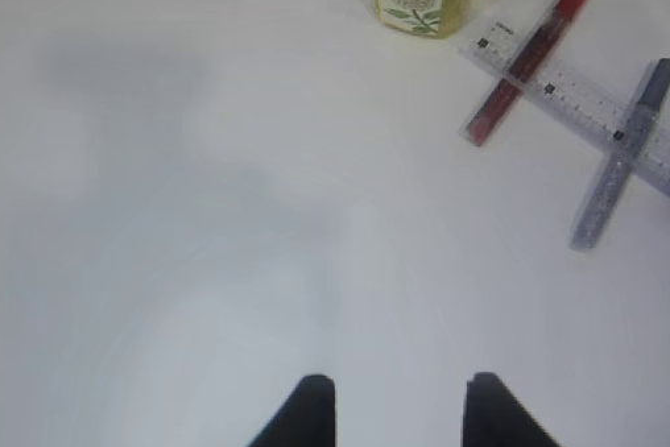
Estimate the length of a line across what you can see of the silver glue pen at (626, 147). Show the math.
Real span ≈ 12.9 cm
Endpoints: (581, 249), (667, 59)
Span in pixels = √((667 - 581)² + (249 - 59)²) = 209 px
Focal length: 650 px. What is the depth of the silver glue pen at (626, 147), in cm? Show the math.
Distance from the camera = focal length · real span / span in pixels = 650 · 12.9 / 209 = 40.1 cm
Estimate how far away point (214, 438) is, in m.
0.392
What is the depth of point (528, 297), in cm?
39.5
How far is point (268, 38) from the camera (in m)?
0.424
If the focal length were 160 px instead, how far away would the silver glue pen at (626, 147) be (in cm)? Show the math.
Distance from the camera = focal length · real span / span in pixels = 160 · 12.9 / 209 = 9.9 cm
